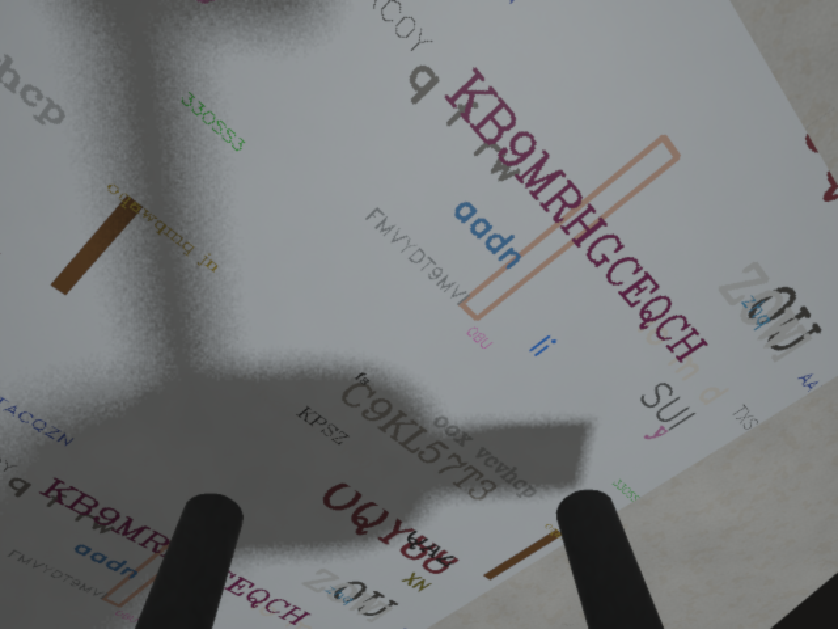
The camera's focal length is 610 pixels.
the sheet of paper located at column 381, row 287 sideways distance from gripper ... 0.3 centimetres to the left
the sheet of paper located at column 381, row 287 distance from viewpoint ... 13.4 centimetres
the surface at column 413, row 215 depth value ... 12.6 centimetres
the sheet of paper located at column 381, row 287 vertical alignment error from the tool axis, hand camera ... 5.0 centimetres up
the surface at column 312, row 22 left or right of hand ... left
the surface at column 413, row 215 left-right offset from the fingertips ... 0.3 centimetres to the right
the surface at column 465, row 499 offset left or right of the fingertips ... 1.8 centimetres to the right
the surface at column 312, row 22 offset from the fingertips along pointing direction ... 1.3 centimetres
